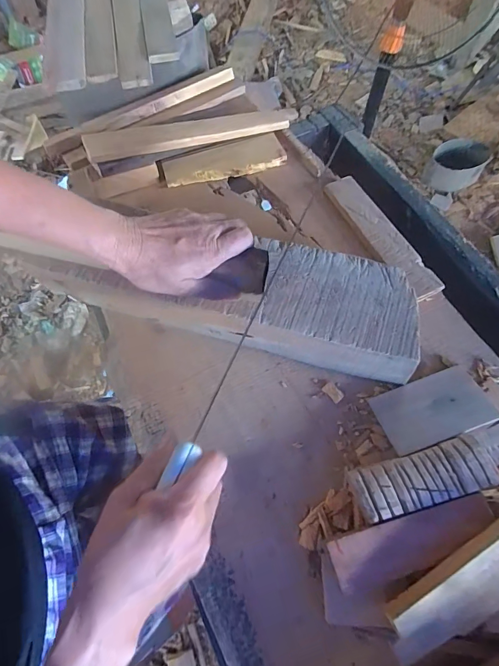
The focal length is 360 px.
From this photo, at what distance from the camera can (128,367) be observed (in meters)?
0.443

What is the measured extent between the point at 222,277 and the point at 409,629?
1.086 ft

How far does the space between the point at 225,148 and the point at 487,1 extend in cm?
192.2

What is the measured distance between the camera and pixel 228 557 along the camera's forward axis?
1.159 ft

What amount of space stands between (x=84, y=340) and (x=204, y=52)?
0.975 meters

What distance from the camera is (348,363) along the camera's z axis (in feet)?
1.307

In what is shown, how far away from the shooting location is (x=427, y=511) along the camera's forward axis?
33.5 centimetres

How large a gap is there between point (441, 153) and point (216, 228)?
4.753ft

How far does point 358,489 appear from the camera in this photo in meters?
0.345

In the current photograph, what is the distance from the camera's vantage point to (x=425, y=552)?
0.324 m

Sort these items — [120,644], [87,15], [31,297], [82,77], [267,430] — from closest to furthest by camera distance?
[120,644] → [267,430] → [82,77] → [87,15] → [31,297]

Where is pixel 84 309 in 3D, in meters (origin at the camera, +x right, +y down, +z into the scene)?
(-0.600, -0.084, 1.322)

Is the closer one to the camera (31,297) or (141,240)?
(141,240)

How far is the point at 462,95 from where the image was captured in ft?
5.205

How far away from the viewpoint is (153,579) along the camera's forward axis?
23.1cm

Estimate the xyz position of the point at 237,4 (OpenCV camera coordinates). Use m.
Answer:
(-0.062, -1.741, 1.935)

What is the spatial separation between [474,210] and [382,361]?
1.351 m

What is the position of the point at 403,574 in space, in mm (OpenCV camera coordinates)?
(133, 209, 317)

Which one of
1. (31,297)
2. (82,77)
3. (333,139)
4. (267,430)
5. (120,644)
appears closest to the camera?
(120,644)

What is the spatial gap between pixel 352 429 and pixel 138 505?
245mm

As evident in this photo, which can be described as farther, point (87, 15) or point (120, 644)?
point (87, 15)

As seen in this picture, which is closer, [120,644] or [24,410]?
[120,644]

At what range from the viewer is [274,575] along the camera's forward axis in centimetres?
34.6
